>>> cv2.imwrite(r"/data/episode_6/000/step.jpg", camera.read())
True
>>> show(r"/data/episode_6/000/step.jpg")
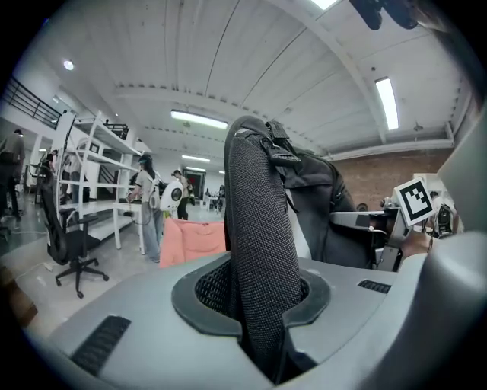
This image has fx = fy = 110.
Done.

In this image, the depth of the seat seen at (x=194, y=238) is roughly 0.8 metres.
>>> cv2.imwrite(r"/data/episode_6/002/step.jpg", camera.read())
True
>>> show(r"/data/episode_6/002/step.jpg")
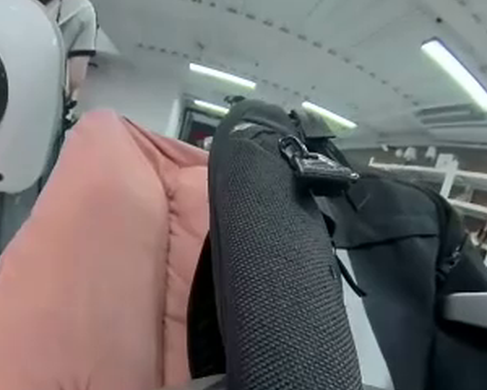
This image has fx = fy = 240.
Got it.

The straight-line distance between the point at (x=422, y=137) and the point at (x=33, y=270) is 5.8 metres.
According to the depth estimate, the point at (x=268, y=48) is 3.9 metres from the camera.
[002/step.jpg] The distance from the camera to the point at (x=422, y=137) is 4.3 metres.
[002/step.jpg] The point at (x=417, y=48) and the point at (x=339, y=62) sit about 1.3 metres from each other.
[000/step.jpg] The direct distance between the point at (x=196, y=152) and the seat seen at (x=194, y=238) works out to 5.3 metres.
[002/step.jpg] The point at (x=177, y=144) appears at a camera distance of 0.4 metres.
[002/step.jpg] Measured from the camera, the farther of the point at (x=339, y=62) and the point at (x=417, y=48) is the point at (x=339, y=62).
